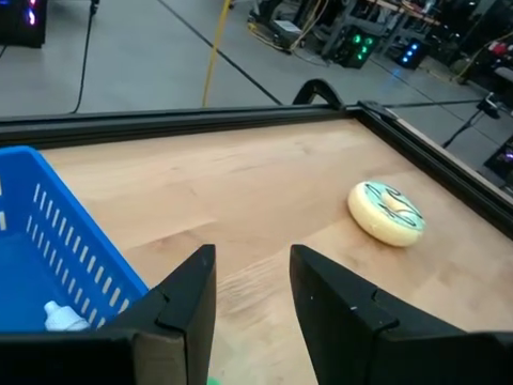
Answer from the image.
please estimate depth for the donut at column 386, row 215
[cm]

33.9 centimeters

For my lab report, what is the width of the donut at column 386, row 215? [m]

0.079 meters

